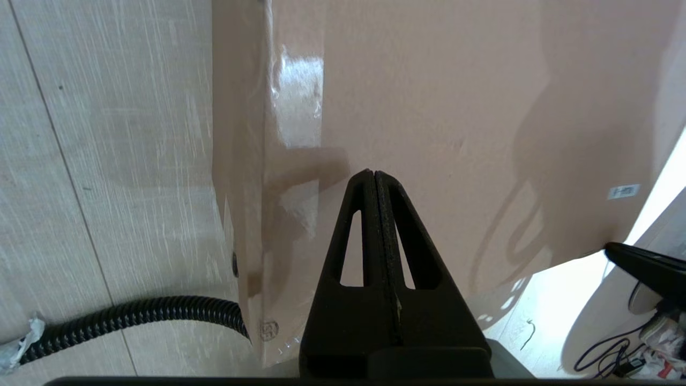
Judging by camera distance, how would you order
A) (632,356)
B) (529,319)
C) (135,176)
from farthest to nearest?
(632,356) > (529,319) > (135,176)

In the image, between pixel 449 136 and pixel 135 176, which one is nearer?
pixel 449 136

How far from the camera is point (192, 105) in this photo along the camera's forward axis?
27.7 centimetres

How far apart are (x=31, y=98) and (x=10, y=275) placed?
5.86 inches

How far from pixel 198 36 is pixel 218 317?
249 millimetres

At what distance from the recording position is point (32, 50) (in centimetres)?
22.4

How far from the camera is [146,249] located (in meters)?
0.320

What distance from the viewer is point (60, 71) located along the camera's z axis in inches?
9.25

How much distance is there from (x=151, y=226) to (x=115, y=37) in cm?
15.7

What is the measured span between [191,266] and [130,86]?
180mm

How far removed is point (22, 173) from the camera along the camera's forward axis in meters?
0.252

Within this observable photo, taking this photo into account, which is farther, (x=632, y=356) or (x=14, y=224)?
(x=632, y=356)

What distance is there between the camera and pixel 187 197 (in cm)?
31.6

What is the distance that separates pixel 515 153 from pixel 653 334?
95.3 cm

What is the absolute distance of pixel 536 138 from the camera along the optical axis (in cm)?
23.2

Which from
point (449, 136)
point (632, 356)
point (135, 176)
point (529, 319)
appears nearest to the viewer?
point (449, 136)

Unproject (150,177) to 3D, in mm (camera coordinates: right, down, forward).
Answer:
(-164, -17, 293)

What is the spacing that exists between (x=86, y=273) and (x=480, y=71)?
1.167 ft

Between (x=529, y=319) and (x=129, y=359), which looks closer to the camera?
(x=129, y=359)

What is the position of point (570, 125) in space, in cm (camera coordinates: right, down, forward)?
(15.2, -4.9, 23.0)

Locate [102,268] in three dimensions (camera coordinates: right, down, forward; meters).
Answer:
(-0.217, 0.064, 0.310)

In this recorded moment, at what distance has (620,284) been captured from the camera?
25.66 inches

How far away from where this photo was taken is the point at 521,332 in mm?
614
